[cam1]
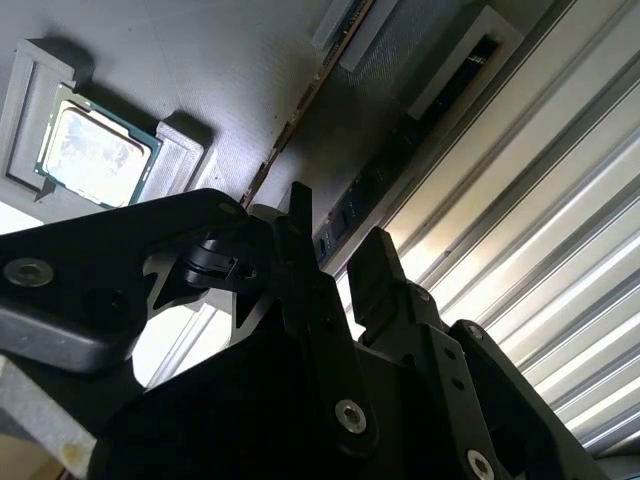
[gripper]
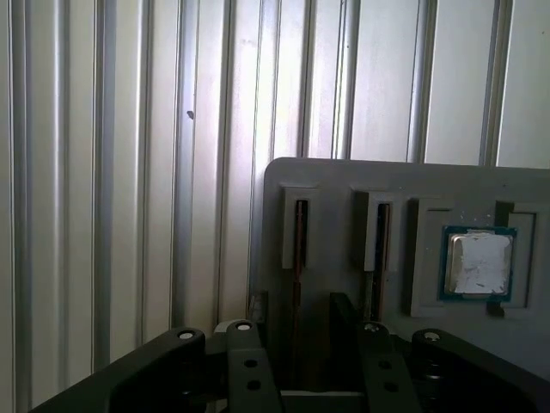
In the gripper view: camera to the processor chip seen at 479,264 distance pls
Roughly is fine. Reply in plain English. Somewhere near 16 centimetres.
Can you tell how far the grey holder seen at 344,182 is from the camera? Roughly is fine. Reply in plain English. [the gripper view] Roughly 16 centimetres.
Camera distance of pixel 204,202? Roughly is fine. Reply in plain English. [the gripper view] Roughly 17 centimetres.
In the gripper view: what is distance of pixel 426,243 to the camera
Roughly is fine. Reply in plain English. 16 centimetres or so.
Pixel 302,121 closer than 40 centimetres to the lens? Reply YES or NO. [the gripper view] YES
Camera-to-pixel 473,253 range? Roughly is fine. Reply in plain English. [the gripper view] 16 centimetres or so.
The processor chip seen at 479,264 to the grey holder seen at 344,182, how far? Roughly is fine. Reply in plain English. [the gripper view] Around 8 centimetres.
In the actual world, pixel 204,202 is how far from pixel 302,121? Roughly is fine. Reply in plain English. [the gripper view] They're about 6 centimetres apart.
